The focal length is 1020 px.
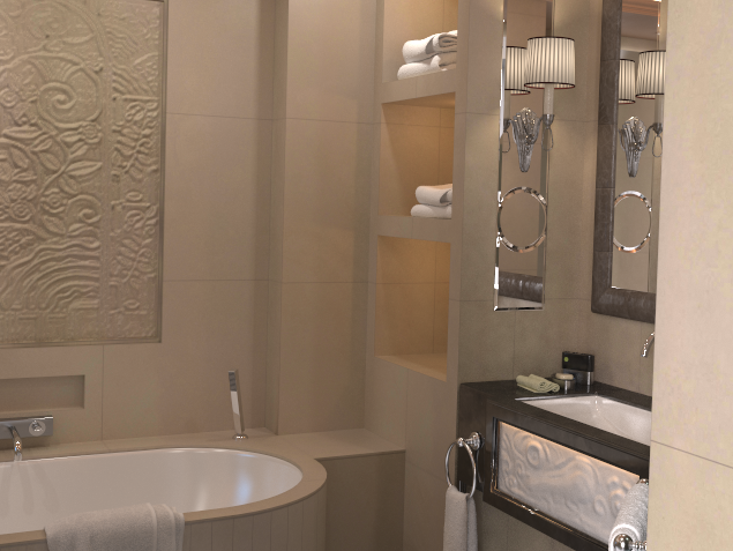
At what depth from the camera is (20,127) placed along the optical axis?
376cm

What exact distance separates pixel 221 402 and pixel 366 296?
2.34ft

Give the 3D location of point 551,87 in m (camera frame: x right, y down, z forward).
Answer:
(0.62, -0.63, 3.39)

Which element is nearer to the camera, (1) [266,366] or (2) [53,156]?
(2) [53,156]

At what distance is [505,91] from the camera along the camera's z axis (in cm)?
349

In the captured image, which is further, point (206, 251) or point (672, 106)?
point (206, 251)

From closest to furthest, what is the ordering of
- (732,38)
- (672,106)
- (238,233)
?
(732,38) → (672,106) → (238,233)

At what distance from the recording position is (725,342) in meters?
1.24

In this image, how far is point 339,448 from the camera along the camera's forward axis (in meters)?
3.87

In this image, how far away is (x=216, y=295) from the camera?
13.4 feet

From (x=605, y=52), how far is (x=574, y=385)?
1.15m

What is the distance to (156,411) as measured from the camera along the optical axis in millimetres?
4020

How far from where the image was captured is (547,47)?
332 cm

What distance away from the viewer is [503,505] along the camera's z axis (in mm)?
3156

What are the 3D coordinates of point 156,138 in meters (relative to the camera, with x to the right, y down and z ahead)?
(-0.80, -0.53, 3.96)

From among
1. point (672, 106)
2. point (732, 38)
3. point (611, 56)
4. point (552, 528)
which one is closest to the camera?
point (732, 38)

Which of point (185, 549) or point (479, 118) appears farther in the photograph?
point (479, 118)

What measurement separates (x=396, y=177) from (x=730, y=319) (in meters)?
2.93

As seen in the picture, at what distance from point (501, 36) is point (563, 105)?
1.14 feet

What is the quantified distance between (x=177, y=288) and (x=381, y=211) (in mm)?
848

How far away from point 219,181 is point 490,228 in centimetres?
115

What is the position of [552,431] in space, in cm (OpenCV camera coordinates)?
(53, 45, 291)

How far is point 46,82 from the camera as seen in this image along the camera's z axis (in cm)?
378
